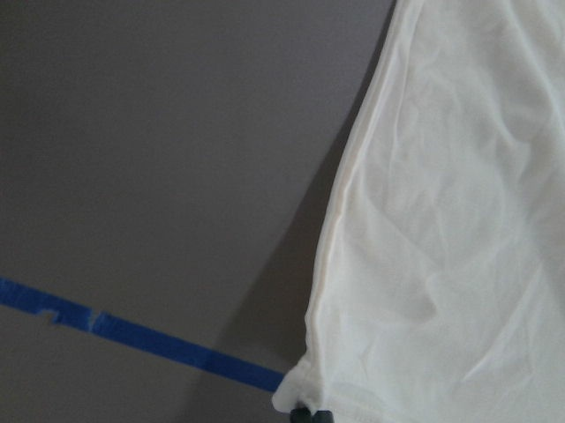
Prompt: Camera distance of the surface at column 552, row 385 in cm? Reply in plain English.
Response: Close to 25.9cm.

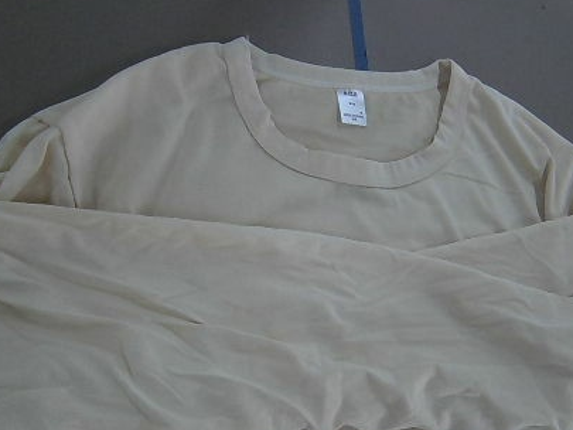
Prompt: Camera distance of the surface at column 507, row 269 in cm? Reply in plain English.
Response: Close to 43.7cm.

